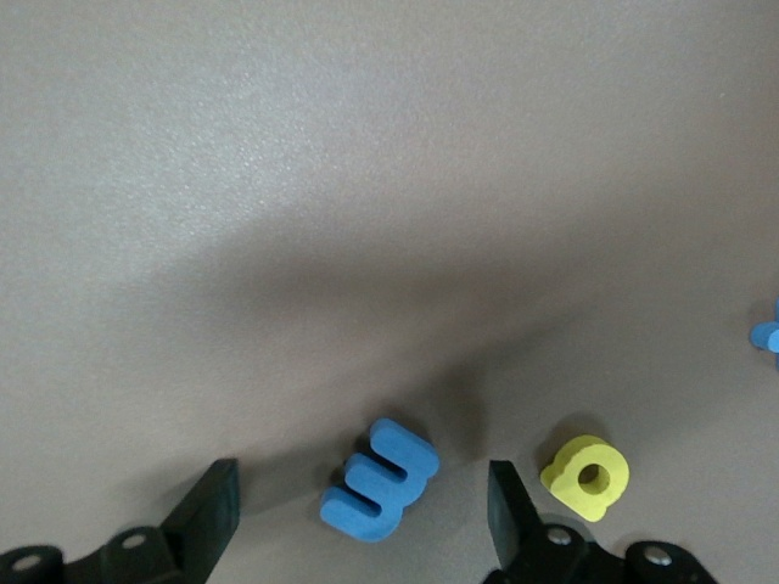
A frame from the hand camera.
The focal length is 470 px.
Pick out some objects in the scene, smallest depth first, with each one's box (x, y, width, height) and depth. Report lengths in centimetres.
- blue foam letter: [320, 419, 119, 124], 14.6 cm
- yellow foam letter: [540, 436, 89, 86], 16.2 cm

